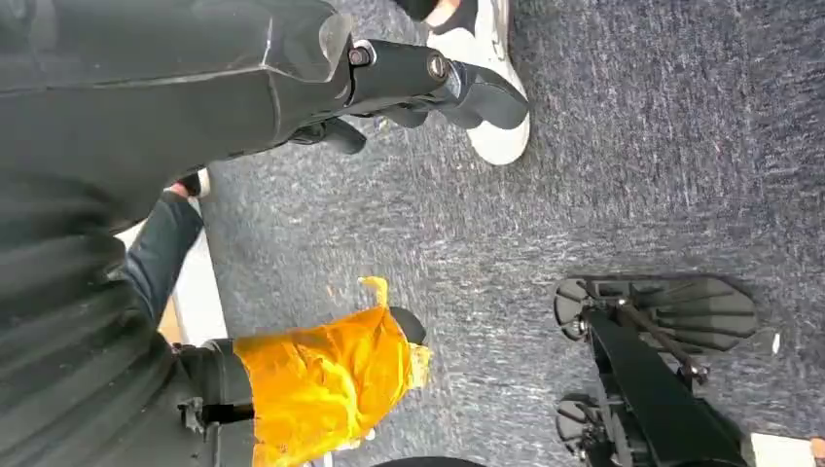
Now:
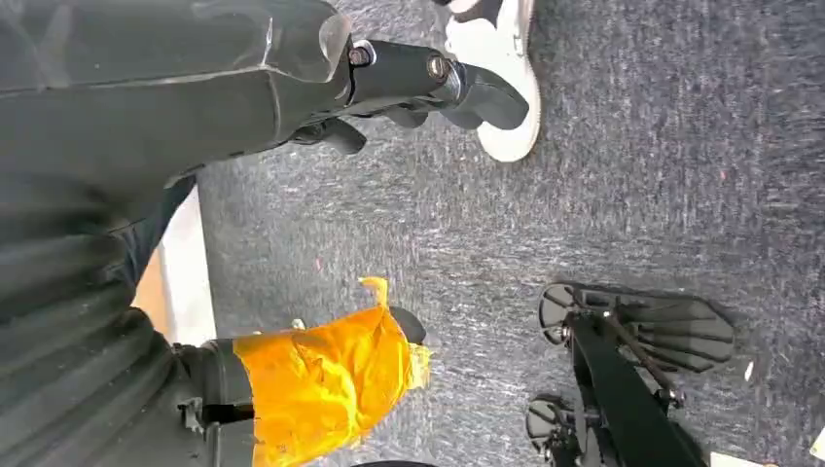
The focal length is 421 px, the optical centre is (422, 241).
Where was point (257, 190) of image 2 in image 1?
[262, 225]
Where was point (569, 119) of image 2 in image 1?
[558, 115]
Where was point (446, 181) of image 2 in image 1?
[445, 192]
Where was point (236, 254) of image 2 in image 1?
[248, 291]
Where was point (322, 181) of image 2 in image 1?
[325, 208]
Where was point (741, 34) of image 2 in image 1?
[714, 10]
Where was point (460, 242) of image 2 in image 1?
[467, 250]
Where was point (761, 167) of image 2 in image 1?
[754, 136]
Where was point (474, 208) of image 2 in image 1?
[476, 215]
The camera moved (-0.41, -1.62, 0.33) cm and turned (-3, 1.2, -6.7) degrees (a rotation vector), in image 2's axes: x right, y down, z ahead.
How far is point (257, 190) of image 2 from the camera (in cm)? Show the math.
Same point in image 1: (262, 225)
Lens distortion: small
Without the rotation = (262, 225) rotated by (3, -1.2, 6.7) degrees = (255, 183)
Shift in y = 183 - 190 = -7 px, too small to triangulate
Estimated depth: about 100.6 cm
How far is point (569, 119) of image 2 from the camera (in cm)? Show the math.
Same point in image 1: (558, 115)
Lens distortion: small
Without the rotation = (558, 115) rotated by (3, -1.2, 6.7) degrees = (566, 108)
Shift in y = 108 - 119 = -11 px
Pixels from centre = 108 - 241 = -133 px
Depth = (focal length * move down - pixels from centre * move ahead) / shift = (421 * (-1.62) - (-133) * 0.33) / (-11) = (-682.02 - (-43.89)) / (-11) = -638.13 / (-11) = 58.0 cm
